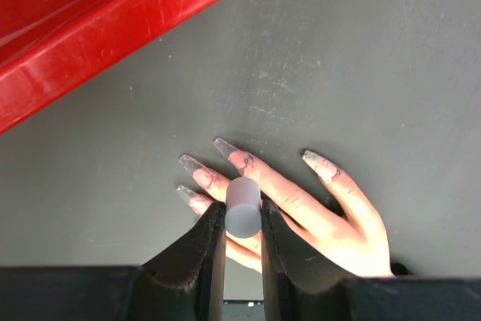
Q1. If the camera pans right, does the red tray near (47,24) leave the frame later or earlier than whatever is at the centre right now?
A1. earlier

Q2. To centre the red tray near (47,24) in the photo, should the red tray near (47,24) be slid right or left, as seen from the camera?
A2. right

